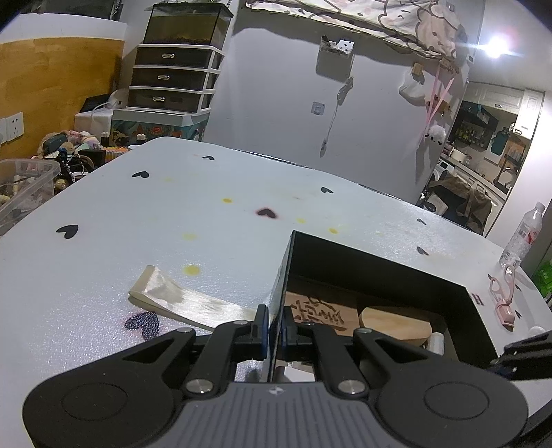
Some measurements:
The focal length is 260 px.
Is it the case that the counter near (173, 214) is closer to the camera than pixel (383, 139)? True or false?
true
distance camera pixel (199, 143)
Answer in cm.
55.2 centimeters
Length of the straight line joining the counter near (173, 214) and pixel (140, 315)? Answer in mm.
159 millimeters
